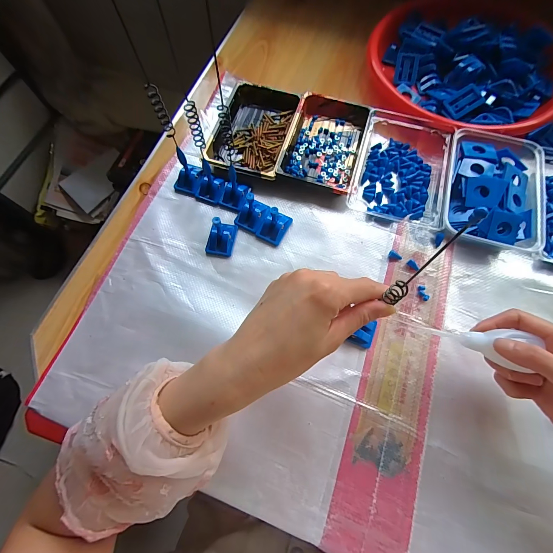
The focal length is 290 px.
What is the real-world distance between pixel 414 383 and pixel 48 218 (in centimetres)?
118.4

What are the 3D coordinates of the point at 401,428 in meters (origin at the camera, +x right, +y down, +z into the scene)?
(0.128, 0.155, 0.293)

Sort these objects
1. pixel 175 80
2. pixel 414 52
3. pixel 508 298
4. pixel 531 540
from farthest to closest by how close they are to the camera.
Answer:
pixel 175 80 > pixel 414 52 > pixel 508 298 > pixel 531 540

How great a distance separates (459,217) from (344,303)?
10.41 inches

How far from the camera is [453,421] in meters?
0.300

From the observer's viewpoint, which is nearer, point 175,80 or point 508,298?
point 508,298

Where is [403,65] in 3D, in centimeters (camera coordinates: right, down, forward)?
(20.5, -34.0, 46.2)

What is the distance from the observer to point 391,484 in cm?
27.7

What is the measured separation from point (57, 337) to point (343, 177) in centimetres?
41.4

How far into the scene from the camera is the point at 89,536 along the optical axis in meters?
0.211

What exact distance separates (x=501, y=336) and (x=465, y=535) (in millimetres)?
185

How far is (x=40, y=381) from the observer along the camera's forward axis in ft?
1.041

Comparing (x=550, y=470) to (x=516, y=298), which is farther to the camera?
(x=516, y=298)

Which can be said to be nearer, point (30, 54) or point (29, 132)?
point (30, 54)

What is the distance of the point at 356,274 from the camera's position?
1.179 feet

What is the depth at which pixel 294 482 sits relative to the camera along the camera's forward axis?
276mm

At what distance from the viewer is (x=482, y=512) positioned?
269 mm

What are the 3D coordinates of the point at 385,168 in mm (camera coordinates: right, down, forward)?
(154, -153, 408)

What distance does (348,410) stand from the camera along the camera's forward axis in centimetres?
30.1

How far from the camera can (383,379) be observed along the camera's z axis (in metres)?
0.311

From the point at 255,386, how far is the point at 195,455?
0.078 m

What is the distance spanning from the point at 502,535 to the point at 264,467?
8.86 inches

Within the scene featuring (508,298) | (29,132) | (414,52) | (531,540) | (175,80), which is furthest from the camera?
(29,132)
